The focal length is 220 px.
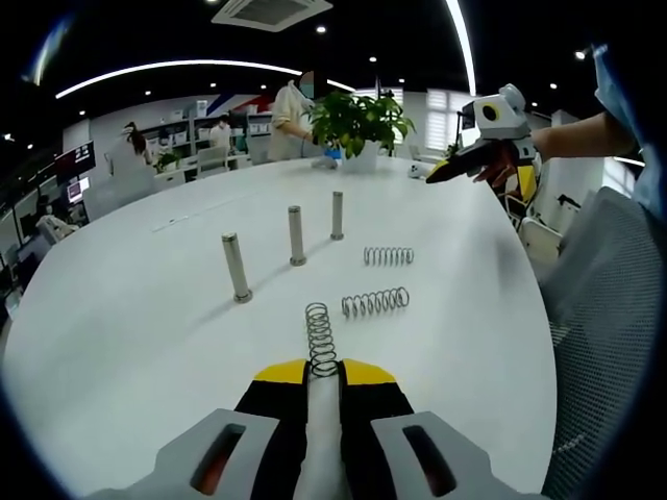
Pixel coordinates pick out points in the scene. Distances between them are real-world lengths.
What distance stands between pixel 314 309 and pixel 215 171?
3106mm

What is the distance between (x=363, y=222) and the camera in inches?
12.75

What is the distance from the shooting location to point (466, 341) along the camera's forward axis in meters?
0.13

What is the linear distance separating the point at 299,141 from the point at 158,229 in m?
1.35

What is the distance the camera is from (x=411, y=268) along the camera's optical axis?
215 millimetres

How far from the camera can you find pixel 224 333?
14.0cm

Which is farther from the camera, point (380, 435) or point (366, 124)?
point (366, 124)

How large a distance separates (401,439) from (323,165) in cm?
96.8

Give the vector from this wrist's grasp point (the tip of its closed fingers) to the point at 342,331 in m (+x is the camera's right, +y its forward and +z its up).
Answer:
(0.006, 0.031, 0.008)

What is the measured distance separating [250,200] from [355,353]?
41.2cm

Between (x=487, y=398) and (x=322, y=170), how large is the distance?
0.87 m

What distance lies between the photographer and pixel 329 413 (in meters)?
0.10

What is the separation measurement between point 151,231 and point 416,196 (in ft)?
1.91

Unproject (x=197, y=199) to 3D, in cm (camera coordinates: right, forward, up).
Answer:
(-35.1, 50.3, 16.0)

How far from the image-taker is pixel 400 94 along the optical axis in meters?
4.19

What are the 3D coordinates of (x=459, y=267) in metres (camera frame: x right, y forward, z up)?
(0.146, 0.215, -0.009)

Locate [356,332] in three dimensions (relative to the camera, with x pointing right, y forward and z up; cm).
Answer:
(2.0, 14.5, -5.1)

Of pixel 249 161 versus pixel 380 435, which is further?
pixel 249 161

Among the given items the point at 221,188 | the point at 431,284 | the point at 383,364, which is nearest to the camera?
the point at 383,364

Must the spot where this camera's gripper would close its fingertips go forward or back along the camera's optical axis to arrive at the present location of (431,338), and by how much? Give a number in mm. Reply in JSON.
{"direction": "forward", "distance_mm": 21}

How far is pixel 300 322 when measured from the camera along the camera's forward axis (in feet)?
0.51

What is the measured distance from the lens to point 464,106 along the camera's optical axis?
1.91 metres

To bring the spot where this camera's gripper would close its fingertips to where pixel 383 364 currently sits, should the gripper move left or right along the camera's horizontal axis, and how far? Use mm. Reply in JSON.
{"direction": "right", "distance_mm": 30}

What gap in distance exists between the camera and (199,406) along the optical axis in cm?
8.8

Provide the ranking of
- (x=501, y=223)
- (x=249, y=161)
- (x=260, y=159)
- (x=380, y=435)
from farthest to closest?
1. (x=249, y=161)
2. (x=260, y=159)
3. (x=501, y=223)
4. (x=380, y=435)

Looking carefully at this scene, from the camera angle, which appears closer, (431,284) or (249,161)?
(431,284)

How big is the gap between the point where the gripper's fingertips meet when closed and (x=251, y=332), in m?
0.06
